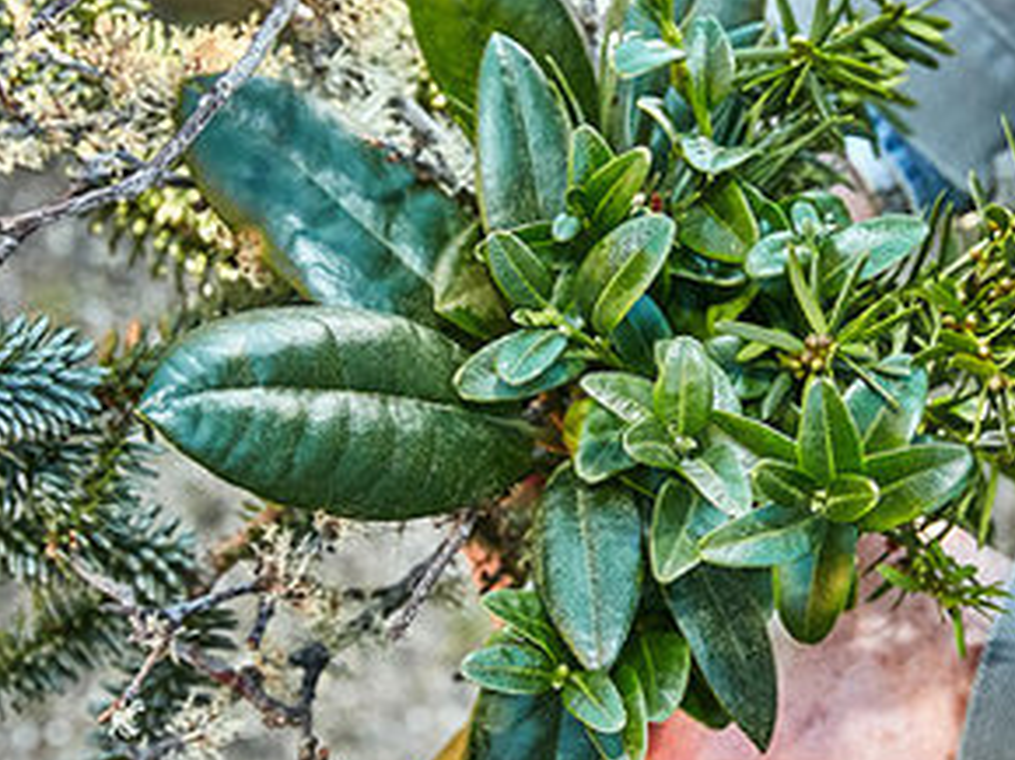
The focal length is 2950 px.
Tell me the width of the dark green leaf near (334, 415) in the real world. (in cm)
6.2cm
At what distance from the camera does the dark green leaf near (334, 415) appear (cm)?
90.8cm
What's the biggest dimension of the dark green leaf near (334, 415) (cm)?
11.9cm
